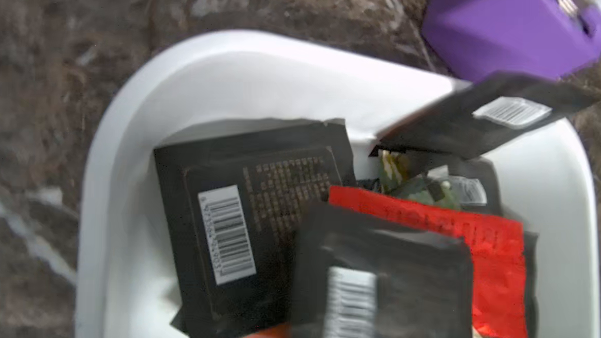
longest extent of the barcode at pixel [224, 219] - 3.5 centimeters.
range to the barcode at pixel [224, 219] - 13.9 centimeters.
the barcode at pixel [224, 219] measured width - 1.6 centimeters.
